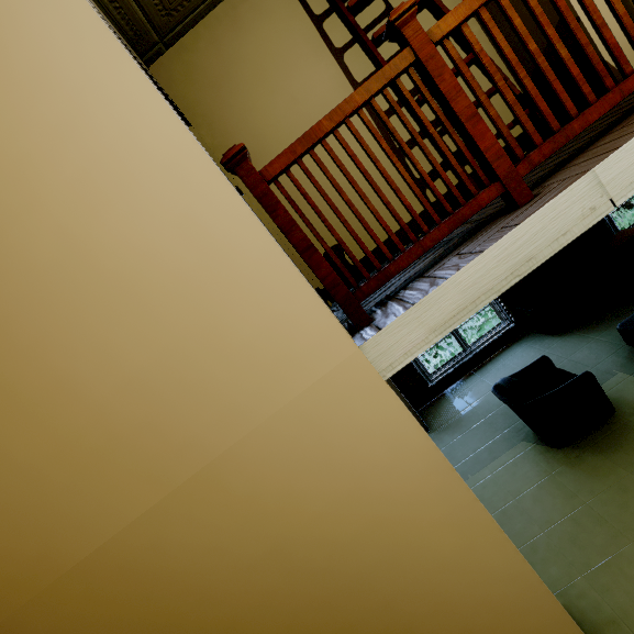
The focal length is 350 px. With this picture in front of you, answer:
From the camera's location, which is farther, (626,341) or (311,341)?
(626,341)

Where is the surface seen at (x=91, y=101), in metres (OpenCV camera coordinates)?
(-0.90, -0.86, 1.42)

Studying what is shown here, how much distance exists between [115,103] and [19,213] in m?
0.61

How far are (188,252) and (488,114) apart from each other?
1.57 m

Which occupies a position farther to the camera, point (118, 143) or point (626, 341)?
point (626, 341)

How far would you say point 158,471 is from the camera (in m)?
1.63

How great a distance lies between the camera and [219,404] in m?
1.59

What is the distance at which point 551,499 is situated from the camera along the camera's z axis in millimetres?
3653

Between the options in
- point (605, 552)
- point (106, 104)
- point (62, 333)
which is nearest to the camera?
point (106, 104)

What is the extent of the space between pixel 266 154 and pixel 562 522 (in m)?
4.58

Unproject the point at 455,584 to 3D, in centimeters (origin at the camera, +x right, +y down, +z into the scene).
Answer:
(69, 133, 173)

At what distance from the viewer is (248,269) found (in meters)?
1.51

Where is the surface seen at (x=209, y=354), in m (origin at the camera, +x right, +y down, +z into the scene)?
(-0.48, 0.17, 1.56)

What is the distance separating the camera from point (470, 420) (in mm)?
5551

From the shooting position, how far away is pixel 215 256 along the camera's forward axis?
4.94 feet

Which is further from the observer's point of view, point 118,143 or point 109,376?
point 109,376

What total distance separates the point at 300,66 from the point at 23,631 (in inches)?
174

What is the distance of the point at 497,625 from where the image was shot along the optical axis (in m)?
1.77

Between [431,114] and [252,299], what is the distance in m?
2.97

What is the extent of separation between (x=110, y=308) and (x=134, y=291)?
0.43 ft

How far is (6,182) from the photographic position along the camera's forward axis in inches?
57.2

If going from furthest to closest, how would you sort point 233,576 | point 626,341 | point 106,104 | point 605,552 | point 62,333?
point 626,341 → point 605,552 → point 233,576 → point 62,333 → point 106,104

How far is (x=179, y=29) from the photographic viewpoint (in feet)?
10.4
